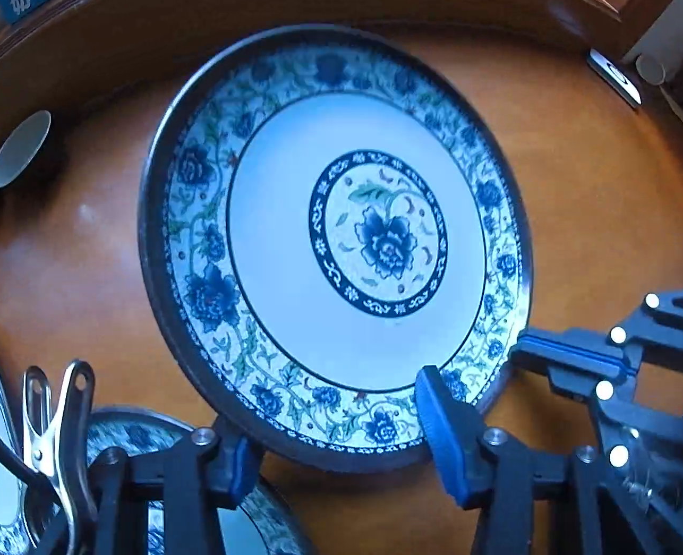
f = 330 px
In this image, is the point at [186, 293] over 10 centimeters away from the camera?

No

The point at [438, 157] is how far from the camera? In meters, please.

~0.131 meters

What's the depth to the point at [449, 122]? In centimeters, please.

~13.3 centimeters

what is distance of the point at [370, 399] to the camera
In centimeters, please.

~10.1 centimeters

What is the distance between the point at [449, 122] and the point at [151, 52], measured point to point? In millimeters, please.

~187 millimeters

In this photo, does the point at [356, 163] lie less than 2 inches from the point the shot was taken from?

No

